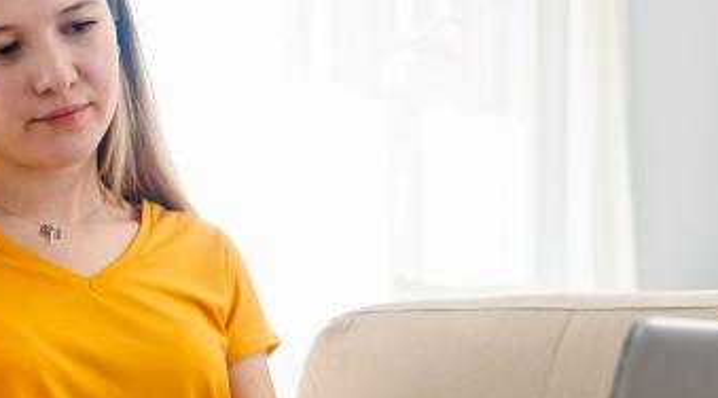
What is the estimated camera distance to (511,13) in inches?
173

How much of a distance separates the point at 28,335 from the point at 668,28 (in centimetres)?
388

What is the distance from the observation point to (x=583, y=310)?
1496 mm

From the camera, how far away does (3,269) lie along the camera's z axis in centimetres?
129

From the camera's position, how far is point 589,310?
1490mm

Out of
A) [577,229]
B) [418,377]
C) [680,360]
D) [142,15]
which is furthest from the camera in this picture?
[577,229]

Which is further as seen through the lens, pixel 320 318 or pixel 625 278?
pixel 625 278

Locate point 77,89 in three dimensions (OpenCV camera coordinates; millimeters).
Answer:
(-243, -94, 1299)

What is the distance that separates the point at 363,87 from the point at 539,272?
0.85 meters

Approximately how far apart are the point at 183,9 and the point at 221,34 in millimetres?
116

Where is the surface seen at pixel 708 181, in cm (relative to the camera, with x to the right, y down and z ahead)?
(115, -6, 496)

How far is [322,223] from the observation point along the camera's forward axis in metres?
3.76

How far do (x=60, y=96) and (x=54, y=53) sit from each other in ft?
0.12

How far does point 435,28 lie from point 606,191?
759mm

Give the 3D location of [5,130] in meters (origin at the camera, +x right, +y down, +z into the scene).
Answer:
(-0.31, -0.06, 1.30)

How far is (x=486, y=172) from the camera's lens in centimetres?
422

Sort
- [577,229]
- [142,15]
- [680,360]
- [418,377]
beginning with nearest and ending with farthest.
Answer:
[680,360] → [418,377] → [142,15] → [577,229]

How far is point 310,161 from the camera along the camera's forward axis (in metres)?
3.73

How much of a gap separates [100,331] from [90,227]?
136 millimetres

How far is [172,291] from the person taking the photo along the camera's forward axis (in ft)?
4.53

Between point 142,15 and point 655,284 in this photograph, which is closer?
point 142,15

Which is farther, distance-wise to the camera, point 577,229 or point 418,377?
point 577,229

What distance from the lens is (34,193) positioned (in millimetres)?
1360
